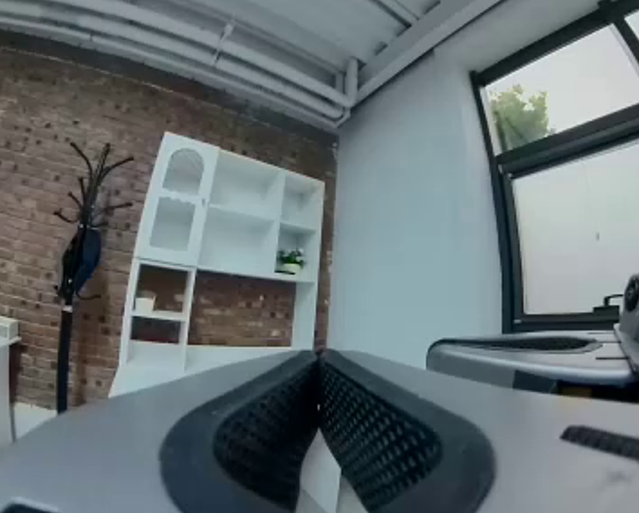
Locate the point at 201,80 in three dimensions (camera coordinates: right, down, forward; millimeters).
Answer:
(-862, -1249, 1632)

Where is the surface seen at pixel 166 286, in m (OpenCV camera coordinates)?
(-0.877, 0.190, 1.478)

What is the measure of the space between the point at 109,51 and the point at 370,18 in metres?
1.831

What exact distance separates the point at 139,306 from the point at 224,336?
1.912 ft

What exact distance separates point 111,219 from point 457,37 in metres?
2.366

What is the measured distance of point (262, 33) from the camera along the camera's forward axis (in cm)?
159.5

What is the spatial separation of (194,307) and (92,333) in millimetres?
589

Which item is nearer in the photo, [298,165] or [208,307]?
[208,307]

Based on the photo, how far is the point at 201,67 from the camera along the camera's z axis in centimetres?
148.4

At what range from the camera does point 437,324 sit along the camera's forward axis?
1334 mm

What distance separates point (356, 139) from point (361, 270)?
1.051 metres

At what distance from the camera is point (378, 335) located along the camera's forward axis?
1.651m

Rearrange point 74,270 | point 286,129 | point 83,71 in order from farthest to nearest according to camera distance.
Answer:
1. point 286,129
2. point 83,71
3. point 74,270

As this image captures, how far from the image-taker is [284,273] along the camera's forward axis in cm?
158.5

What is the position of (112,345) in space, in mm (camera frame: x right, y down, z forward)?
(-1123, 525, 1292)

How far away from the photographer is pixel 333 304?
6.699ft

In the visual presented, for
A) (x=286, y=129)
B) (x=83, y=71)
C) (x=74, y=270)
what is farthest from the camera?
(x=286, y=129)

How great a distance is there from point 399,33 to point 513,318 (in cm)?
197.7

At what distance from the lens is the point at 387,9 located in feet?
4.477

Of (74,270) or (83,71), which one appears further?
(83,71)

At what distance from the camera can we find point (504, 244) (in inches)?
49.87

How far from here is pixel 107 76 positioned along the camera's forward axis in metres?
1.282

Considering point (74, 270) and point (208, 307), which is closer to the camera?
point (74, 270)
